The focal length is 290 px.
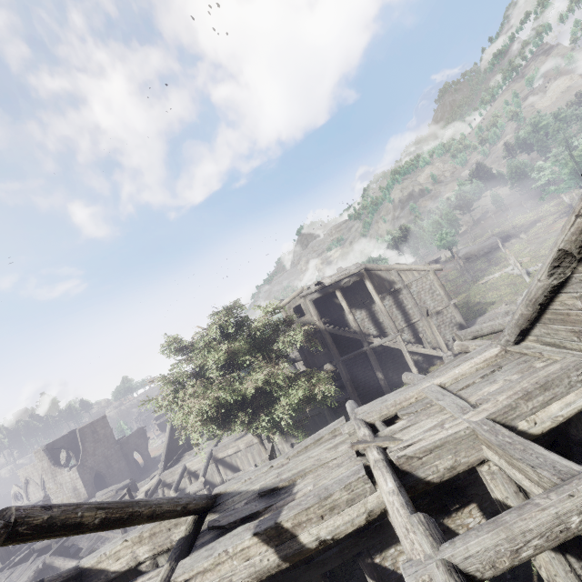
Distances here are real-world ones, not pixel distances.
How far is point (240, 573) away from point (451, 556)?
424 centimetres

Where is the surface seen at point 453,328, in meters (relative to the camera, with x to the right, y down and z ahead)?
(12.61, 2.93, 22.61)

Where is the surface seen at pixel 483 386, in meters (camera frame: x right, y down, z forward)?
(4.45, 2.22, 6.74)

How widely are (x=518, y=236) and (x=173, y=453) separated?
199 ft

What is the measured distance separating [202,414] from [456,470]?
12197 mm

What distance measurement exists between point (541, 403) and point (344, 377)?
16.2 meters

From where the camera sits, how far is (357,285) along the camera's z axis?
23.6 meters

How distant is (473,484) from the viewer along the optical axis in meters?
7.98

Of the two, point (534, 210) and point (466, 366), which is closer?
point (466, 366)

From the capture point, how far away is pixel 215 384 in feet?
47.7

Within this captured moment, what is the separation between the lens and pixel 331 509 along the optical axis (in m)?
5.59

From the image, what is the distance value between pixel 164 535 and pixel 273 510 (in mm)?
4321

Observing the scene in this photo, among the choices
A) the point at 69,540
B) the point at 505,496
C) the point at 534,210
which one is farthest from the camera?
the point at 534,210

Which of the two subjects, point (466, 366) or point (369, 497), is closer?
point (369, 497)

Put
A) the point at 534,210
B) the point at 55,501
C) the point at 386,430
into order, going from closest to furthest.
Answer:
1. the point at 386,430
2. the point at 55,501
3. the point at 534,210

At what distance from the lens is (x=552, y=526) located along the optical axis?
3252mm

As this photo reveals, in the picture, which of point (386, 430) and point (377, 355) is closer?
point (386, 430)

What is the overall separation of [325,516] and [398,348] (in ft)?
62.6

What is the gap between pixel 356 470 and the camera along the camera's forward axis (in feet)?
19.2

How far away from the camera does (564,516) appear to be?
325cm

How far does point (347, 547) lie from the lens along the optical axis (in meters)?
8.08

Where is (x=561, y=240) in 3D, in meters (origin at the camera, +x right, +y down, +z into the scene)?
(4.27, -0.80, 4.59)

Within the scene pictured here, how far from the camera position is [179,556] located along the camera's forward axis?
20.8 ft
